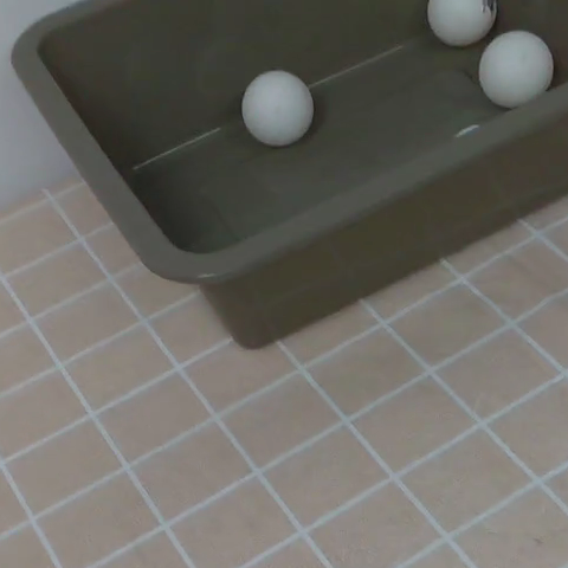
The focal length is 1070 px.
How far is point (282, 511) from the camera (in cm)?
45.6
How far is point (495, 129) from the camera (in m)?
0.455
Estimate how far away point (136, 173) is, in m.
0.604
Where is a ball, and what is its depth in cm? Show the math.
Position in the image: (278, 97)
Edge pixels: (277, 70), (277, 146)
Span in pixels = 146 - 70 = 76 px
Actual span ≈ 3.9 cm
Distance = focal length · actual span / span in pixels = 1070 · 3.9 / 76 = 54.9 cm
